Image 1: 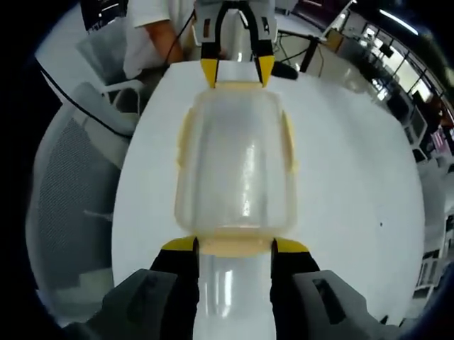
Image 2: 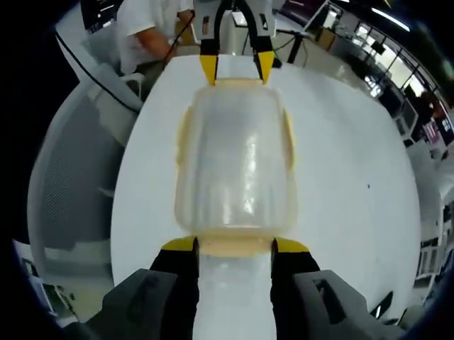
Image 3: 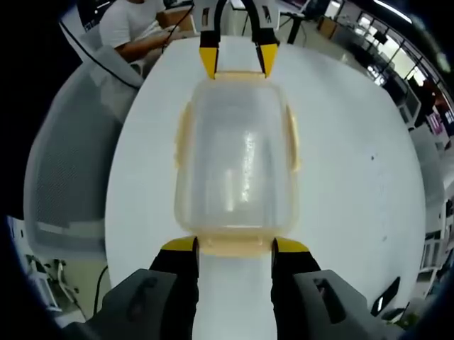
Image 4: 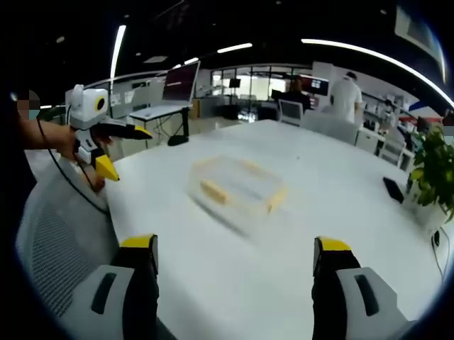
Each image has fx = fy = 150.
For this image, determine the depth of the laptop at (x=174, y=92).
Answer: Roughly 73.3 centimetres.
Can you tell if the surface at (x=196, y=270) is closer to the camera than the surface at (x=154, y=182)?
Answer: Yes.
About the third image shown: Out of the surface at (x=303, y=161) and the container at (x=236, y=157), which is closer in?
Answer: The container at (x=236, y=157).
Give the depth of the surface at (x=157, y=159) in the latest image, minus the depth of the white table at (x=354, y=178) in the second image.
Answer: 21.5 centimetres.
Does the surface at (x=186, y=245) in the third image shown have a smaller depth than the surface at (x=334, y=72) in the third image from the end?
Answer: Yes.
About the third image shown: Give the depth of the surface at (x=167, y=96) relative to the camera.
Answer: Roughly 26.8 centimetres.
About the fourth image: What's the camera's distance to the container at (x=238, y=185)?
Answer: Roughly 36.4 centimetres.
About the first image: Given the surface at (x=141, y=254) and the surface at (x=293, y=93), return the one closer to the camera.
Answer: The surface at (x=141, y=254).
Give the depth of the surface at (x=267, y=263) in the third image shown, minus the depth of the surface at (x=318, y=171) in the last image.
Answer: -25.5 centimetres.
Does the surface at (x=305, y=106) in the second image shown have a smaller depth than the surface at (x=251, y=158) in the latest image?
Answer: Yes.
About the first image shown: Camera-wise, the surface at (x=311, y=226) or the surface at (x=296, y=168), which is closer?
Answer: The surface at (x=311, y=226).
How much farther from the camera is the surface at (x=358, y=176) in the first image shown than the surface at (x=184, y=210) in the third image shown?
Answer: 5.8 centimetres.
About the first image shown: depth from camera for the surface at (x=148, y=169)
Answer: Roughly 23.6 centimetres.
